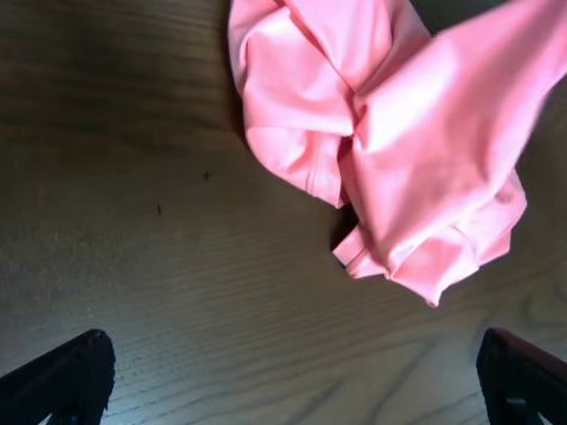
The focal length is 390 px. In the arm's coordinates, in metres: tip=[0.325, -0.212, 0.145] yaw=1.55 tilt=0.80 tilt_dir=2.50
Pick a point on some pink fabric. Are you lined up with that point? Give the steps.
Pink fabric: pixel (392, 111)
Where the gripper would land if it went straight down: (151, 306)
Gap right in the picture ≈ 0.136 m
Gap up in the picture ≈ 0.130 m
Picture right, in the arm's axes = (cos(yaw), sin(yaw)) = (cos(1.55), sin(1.55)) = (0.021, 1.000)
Picture up, in the arm's axes = (-sin(yaw), cos(yaw)) = (-1.000, 0.021)
Move = gap right · picture right + gap up · picture up = 0.136 · (0.021, 1.000) + 0.130 · (-1.000, 0.021) = (-0.127, 0.139) m
Target = tip + move = (0.325, -0.212) + (-0.127, 0.139) = (0.198, -0.073) m
Length of the move = √((-0.127)² + 0.139²) = 0.188 m
Lined up (within 0.02 m)? 0.188 ≥ 0.02, so no
